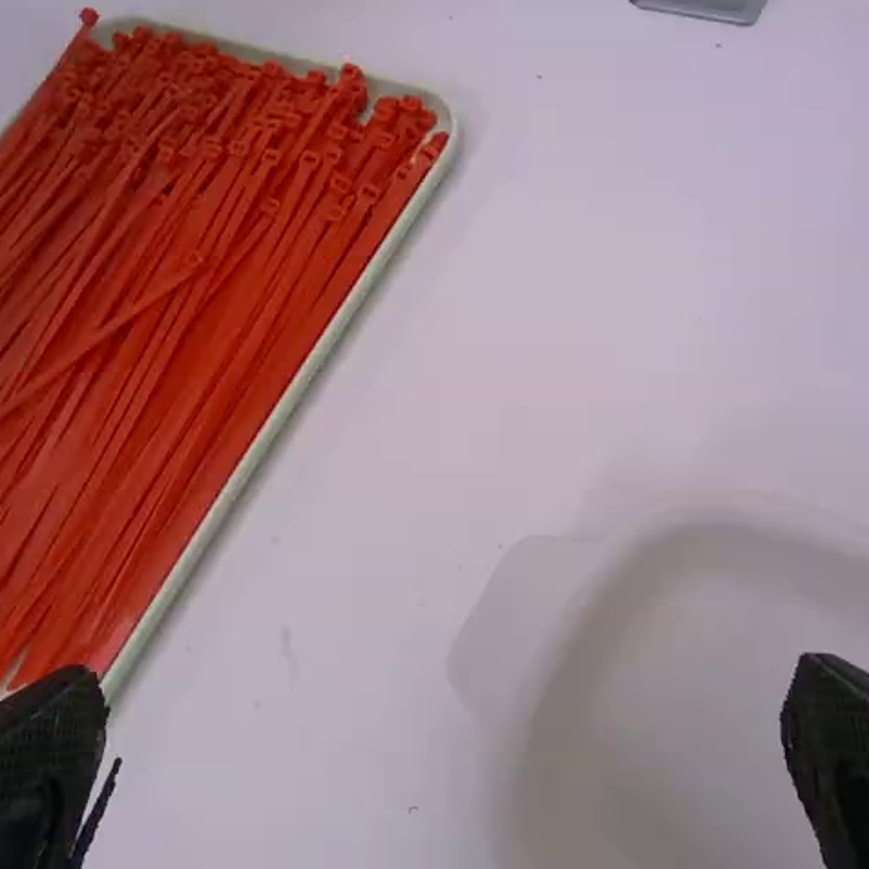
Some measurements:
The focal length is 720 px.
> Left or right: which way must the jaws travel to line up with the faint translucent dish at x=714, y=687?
To line up with the faint translucent dish at x=714, y=687, the gripper must shift right.
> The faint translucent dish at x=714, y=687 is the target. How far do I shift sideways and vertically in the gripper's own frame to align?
The in-plane displacement from the gripper axis to the faint translucent dish at x=714, y=687 amounts to 0.088 m to the right and 0.103 m down.
